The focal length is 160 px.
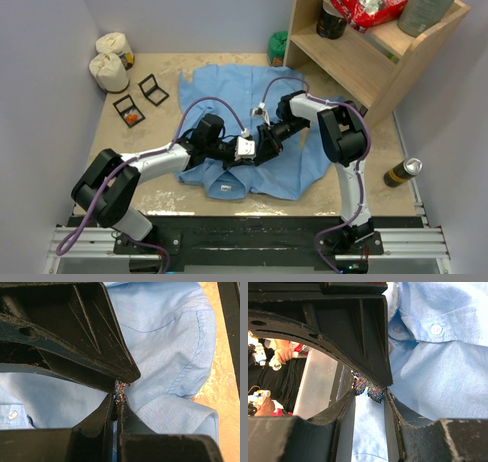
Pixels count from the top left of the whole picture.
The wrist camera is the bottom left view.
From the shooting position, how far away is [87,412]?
211 mm

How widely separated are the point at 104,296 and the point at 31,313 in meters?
0.053

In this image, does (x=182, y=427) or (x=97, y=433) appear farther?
(x=182, y=427)

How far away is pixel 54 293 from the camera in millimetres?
103

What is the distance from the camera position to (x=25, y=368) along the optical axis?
0.129 meters

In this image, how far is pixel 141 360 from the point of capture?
0.212 metres

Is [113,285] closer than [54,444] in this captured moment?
No

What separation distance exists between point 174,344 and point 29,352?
15.8 cm

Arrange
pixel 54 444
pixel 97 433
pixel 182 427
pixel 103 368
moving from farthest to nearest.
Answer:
pixel 182 427 → pixel 103 368 → pixel 97 433 → pixel 54 444

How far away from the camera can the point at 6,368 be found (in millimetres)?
126

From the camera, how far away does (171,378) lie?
0.598ft

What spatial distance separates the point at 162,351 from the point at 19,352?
15.4 cm

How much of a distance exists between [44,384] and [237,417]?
0.256 metres

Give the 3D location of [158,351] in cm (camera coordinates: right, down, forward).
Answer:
(5.0, -2.7, 20.7)

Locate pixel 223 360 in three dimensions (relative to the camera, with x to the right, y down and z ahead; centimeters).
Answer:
(14.2, -1.5, 21.2)

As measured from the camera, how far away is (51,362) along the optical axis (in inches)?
5.18

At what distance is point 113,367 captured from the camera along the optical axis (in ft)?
0.388
